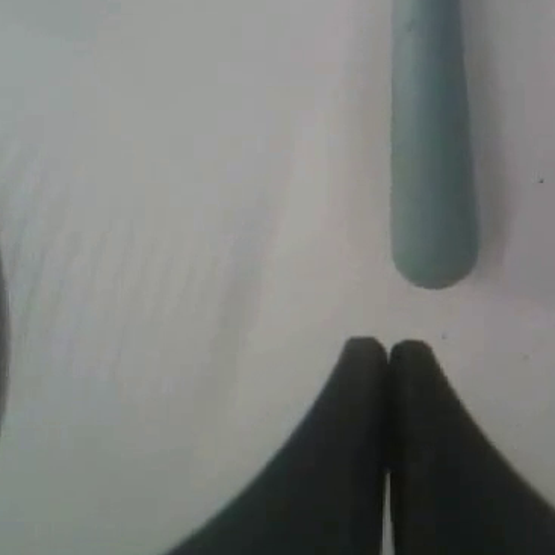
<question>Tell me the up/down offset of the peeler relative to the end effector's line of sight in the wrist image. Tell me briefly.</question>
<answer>Move 1.2 cm up.</answer>
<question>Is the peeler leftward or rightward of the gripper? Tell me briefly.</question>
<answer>Should be right.</answer>
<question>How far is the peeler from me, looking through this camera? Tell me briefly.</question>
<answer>Roughly 19.9 cm.</answer>
